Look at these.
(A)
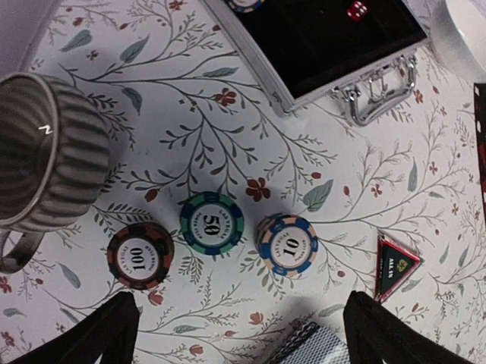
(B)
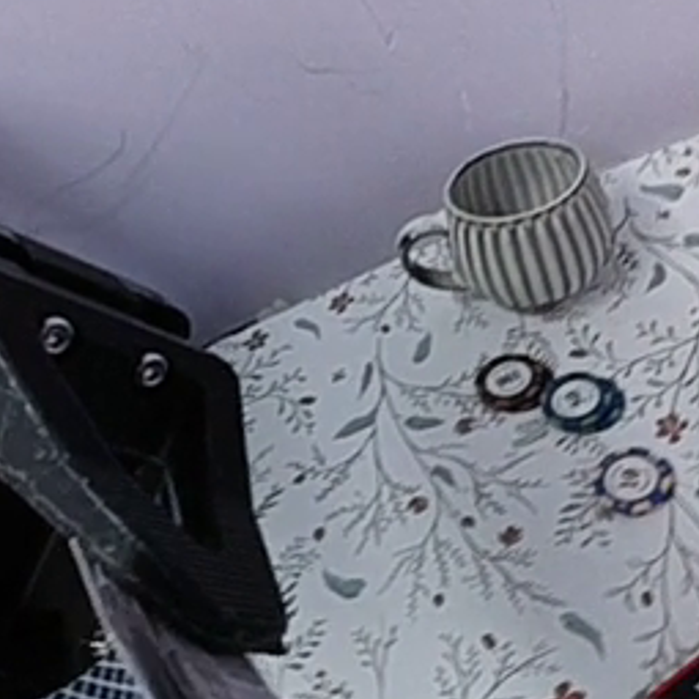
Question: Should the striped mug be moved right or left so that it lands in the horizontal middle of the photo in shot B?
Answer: Left.

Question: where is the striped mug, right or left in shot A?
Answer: Left.

